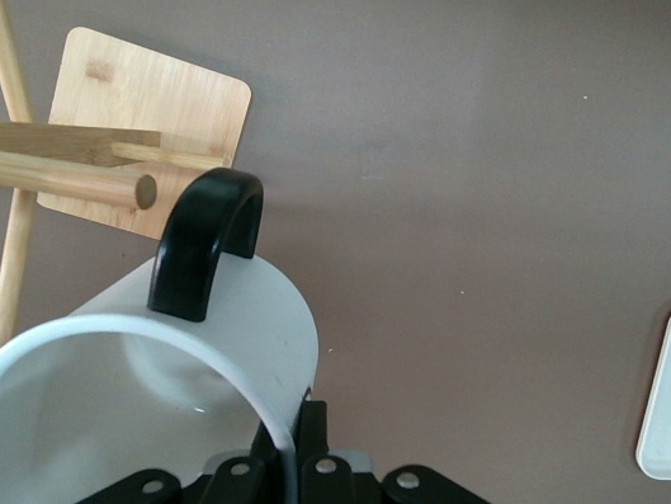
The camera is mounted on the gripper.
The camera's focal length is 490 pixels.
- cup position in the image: (146,403)
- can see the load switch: NO
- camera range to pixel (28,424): 15.4 cm
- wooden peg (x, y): (38,173)
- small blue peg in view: NO
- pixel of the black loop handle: (208,244)
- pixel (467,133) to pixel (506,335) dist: 21.4 cm
